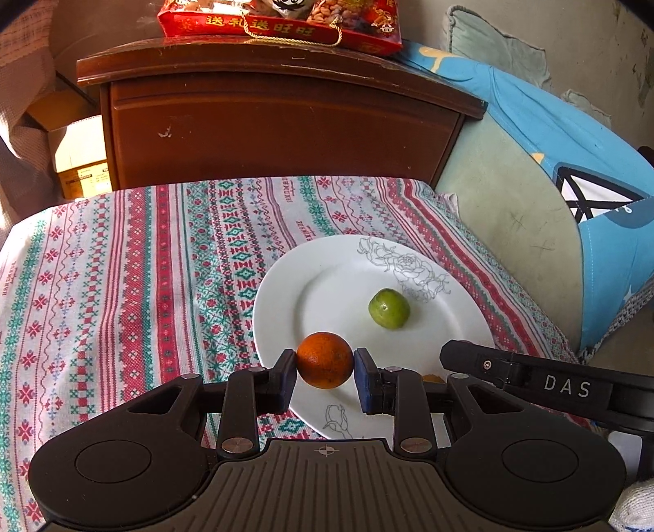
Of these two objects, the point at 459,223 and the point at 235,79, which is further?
the point at 459,223

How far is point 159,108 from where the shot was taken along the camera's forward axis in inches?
9.33

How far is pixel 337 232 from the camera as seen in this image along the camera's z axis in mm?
315

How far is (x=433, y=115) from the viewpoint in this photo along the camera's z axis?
34.4 cm

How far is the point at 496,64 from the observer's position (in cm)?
47.1

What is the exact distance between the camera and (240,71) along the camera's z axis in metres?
0.238

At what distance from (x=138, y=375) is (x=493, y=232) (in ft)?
1.398

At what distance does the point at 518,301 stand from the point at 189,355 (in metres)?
0.329

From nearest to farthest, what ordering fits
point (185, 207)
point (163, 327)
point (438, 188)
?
point (163, 327)
point (185, 207)
point (438, 188)

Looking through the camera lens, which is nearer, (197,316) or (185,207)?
(197,316)

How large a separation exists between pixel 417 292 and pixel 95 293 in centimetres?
28.8

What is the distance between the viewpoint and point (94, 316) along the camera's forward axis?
0.185 m

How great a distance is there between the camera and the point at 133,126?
23.9 cm

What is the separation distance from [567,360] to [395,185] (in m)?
0.315

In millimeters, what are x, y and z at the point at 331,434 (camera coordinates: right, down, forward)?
(2, 89, 164)

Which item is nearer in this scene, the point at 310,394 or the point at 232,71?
the point at 310,394

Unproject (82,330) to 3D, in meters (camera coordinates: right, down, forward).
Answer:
(-0.186, 0.036, 0.174)

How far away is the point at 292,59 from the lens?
0.770 feet

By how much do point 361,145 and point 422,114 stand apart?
0.307 ft

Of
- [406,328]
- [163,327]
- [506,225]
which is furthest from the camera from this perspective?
[506,225]

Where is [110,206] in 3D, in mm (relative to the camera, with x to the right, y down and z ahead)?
(-225, -79, 249)

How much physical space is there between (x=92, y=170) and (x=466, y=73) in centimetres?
60.4

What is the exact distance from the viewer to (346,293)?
0.842ft
